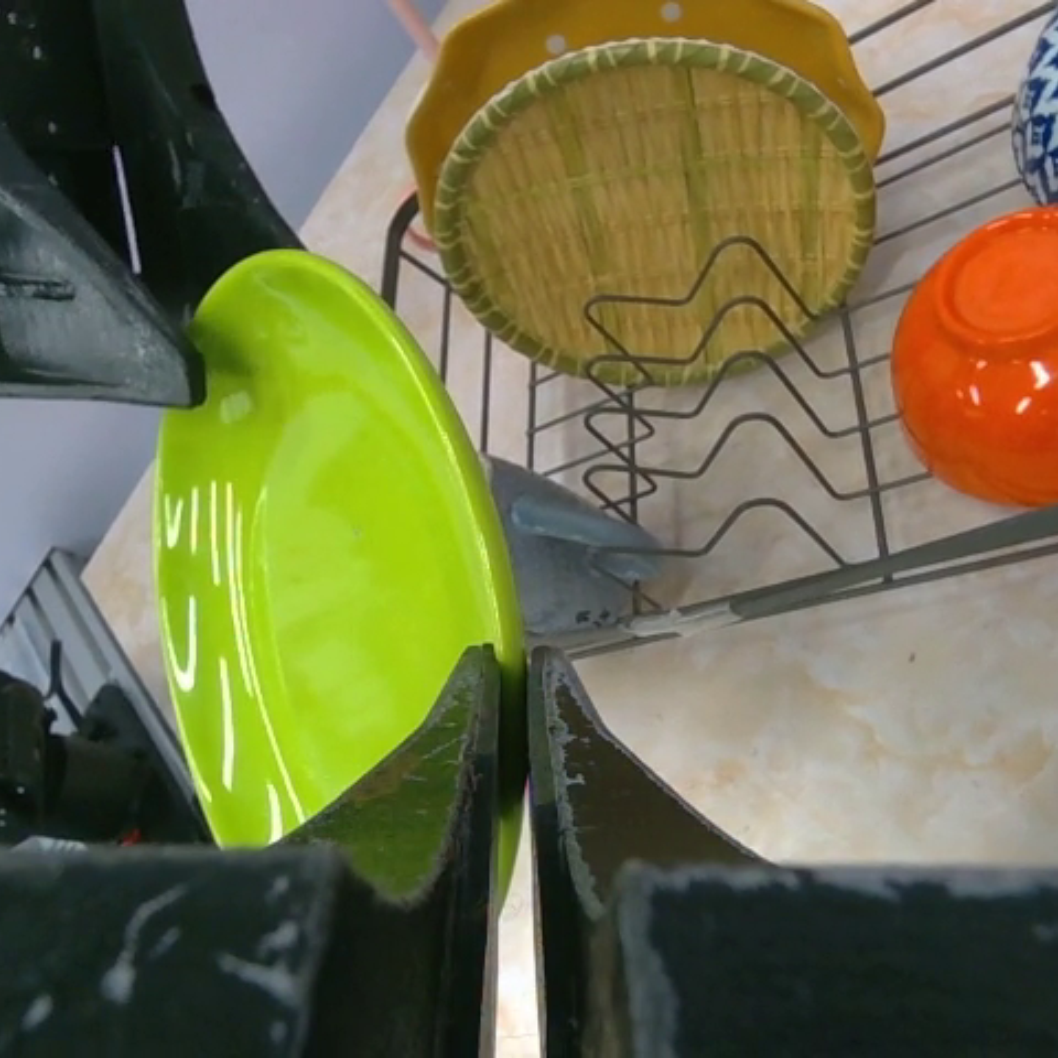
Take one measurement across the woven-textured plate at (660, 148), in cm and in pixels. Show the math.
Physical span ~ 17.2 cm
Edge pixels: (435, 211), (873, 211)
Span in the image = 873 - 435 = 438 px
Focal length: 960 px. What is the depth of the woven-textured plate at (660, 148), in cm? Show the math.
Distance from the camera = focal length * physical span / span in the image = 960 * 17.2 / 438 = 37.7 cm
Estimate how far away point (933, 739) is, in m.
0.347
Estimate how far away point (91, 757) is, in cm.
59.1
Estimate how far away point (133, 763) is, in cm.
61.2
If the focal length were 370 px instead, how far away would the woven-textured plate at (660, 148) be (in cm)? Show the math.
Distance from the camera = focal length * physical span / span in the image = 370 * 17.2 / 438 = 14.5 cm
